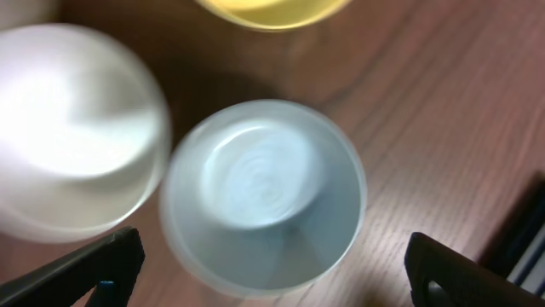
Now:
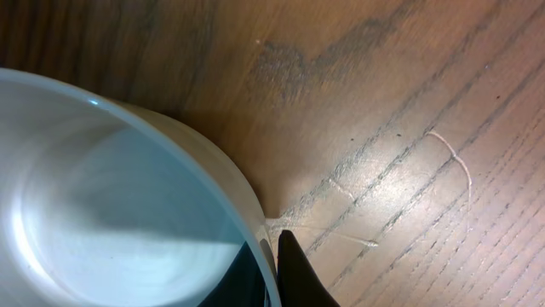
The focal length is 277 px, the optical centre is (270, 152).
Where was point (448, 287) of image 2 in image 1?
[394, 233]
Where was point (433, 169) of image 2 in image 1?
[375, 161]
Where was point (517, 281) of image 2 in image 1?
[432, 229]
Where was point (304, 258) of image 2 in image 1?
on the gripper
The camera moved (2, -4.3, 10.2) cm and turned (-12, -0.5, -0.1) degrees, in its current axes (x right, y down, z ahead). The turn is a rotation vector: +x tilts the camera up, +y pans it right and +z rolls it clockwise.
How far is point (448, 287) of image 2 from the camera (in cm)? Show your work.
In image 1: (394, 233)
Lens distortion: small
Without the rotation = (394, 233) rotated by (12, 0.5, 0.1) degrees = (392, 173)
Disparity in y = 173 - 287 = -114 px
Pixels from centre = 173 - 152 = 21 px
Depth = (focal length * move down - pixels from centre * move ahead) / disparity = (277 * (-4.3) - 21 * 10.2) / (-114) = (-1191.1 - 214.2) / (-114) = -1405.3 / (-114) = 12.3 cm
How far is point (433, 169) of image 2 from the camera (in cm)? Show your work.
In image 1: (375, 161)
Lens distortion: small
Without the rotation = (375, 161) rotated by (12, 0.5, 0.1) degrees = (379, 103)
Disparity in y = 103 - 169 = -66 px
Pixels from centre = 103 - 152 = -49 px
Depth = (focal length * move down - pixels from centre * move ahead) / disparity = (277 * (-4.3) - (-49) * 10.2) / (-66) = (-1191.1 - (-499.8)) / (-66) = -691.3 / (-66) = 10.5 cm
